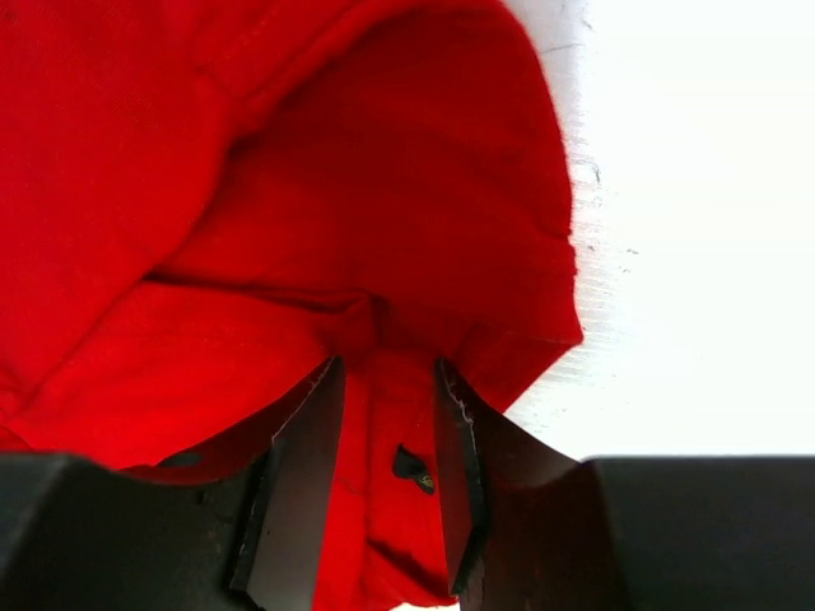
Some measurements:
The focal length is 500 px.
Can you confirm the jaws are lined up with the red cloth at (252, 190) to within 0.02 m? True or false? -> False
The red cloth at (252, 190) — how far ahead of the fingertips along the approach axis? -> 0.9 in
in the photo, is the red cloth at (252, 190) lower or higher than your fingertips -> Higher
